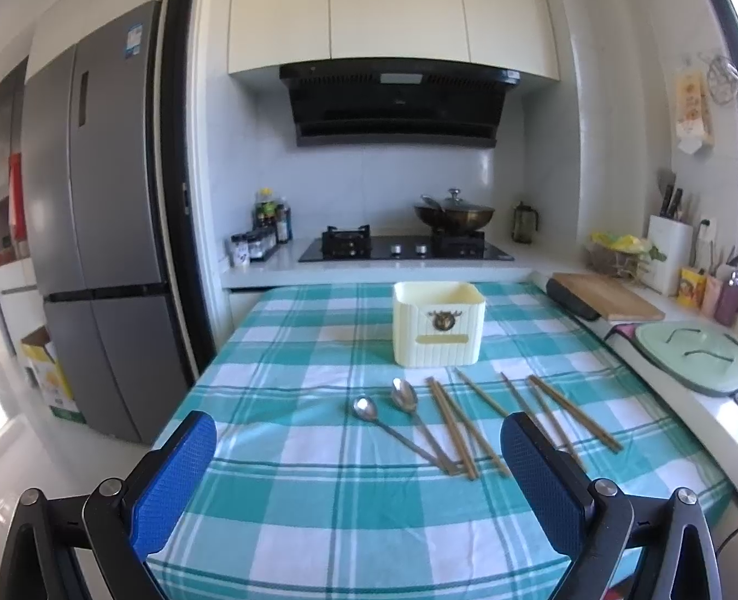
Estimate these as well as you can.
Please estimate how far the fridge @ x=98, y=229 lies from the cream utensil holder @ x=438, y=324. [centimetres] A rough figure will do.
=> 117 cm
the fridge @ x=98, y=229 or the cream utensil holder @ x=438, y=324 nearer to camera
=> the cream utensil holder
What is the distance between the camera and the teal checked tablecloth @ x=305, y=504? [centimetres] A rough figure will do.
=> 33 cm
What's the camera depth reading for the point at x=426, y=384? [centimetres] A rough figure will do.
=> 56 cm
The point at x=542, y=114 is less than 60 cm from camera, true?
=> no
Range to the point at x=174, y=182? [centimetres] A rough figure will do.
=> 84 cm
